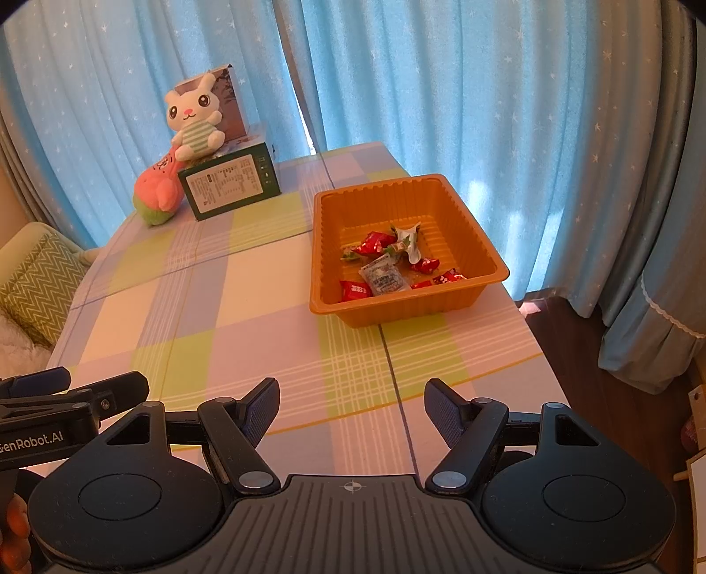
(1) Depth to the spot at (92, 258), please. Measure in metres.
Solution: About 1.137 metres.
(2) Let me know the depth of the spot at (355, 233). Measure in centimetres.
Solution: About 53.2 centimetres.
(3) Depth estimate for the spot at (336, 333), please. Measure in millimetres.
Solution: About 397 millimetres.
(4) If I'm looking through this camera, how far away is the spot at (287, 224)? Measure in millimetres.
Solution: About 581 millimetres.
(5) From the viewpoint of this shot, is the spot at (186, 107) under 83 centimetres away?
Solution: Yes.
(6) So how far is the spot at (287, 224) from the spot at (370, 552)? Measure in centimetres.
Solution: About 58.3 centimetres.
